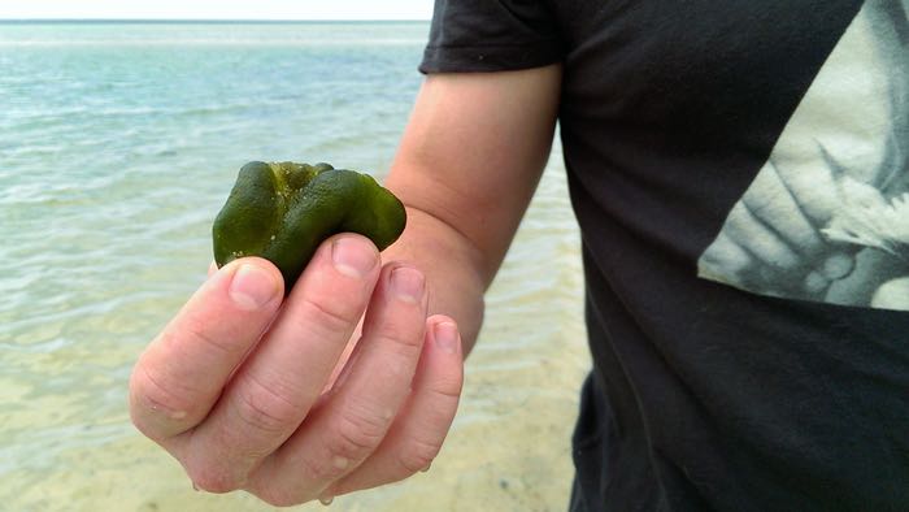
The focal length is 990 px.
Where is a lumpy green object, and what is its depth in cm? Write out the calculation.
Position in the image: (300, 213)
Edge pixels: (212, 226), (399, 200)
Apparent span = √((399 - 212)² + (226 - 200)²) = 189 px
True span ≈ 5.7 cm
Depth = focal length × true span / apparent span = 990 × 5.7 / 189 = 29.9 cm
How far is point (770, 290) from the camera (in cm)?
34.6
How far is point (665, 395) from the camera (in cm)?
37.7
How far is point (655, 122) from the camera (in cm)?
36.9
